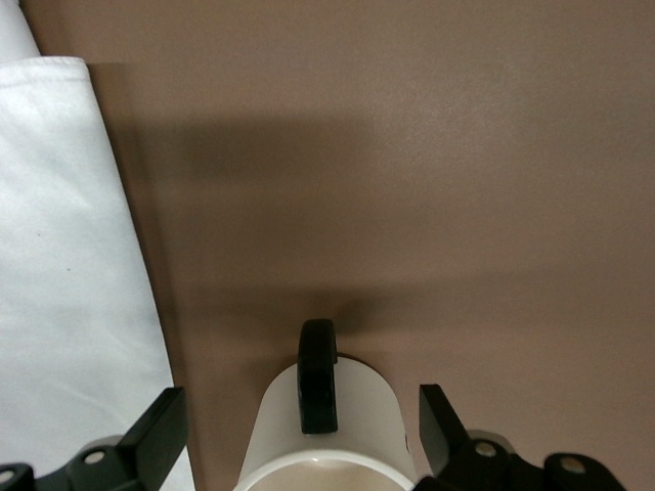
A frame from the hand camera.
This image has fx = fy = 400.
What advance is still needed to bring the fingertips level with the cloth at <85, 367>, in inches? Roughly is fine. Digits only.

3

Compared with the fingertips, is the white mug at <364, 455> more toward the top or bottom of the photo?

bottom

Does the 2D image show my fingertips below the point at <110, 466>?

no

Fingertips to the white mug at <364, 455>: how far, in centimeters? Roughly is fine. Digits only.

4

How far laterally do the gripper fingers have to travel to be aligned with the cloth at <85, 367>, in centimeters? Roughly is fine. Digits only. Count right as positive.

-14

